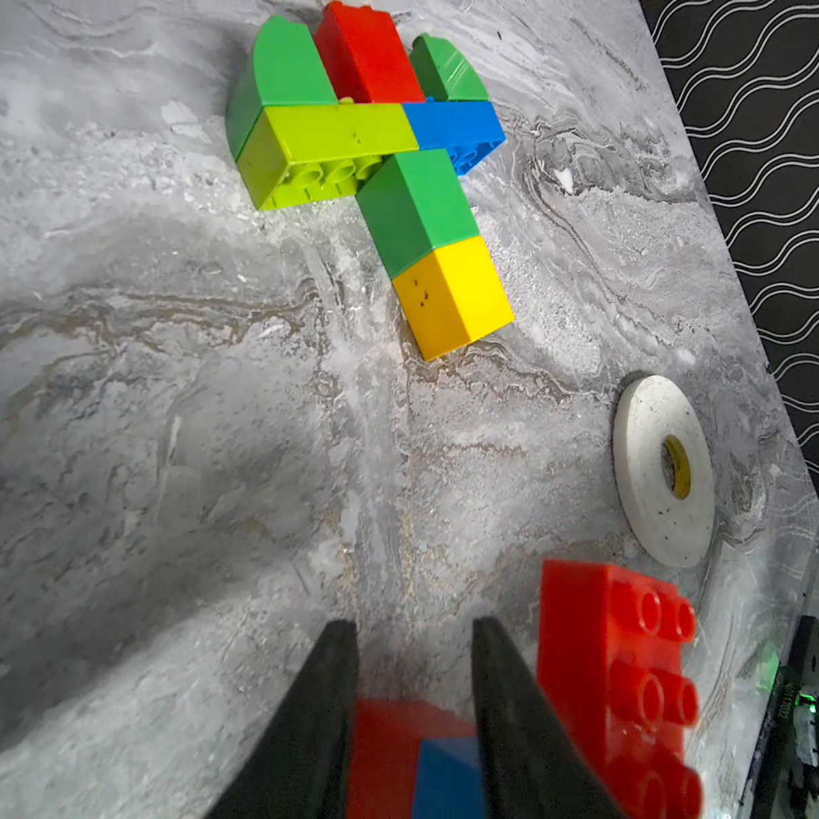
**To centre the white tape roll, which direction would be counterproductive to pan, left or right?**
left

**Turned a quarter turn counterclockwise, would the blue brick @ (458, 126) sit above the white tape roll in the picture?**
no

